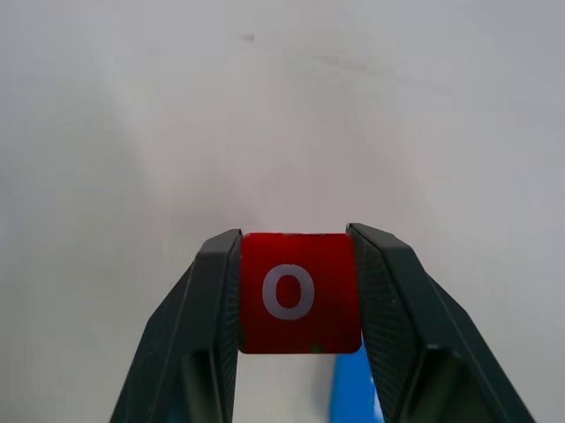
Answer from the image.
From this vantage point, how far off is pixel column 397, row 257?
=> Pixel column 397, row 257 sits about 0.073 m away.
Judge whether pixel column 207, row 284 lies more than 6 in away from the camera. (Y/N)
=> N
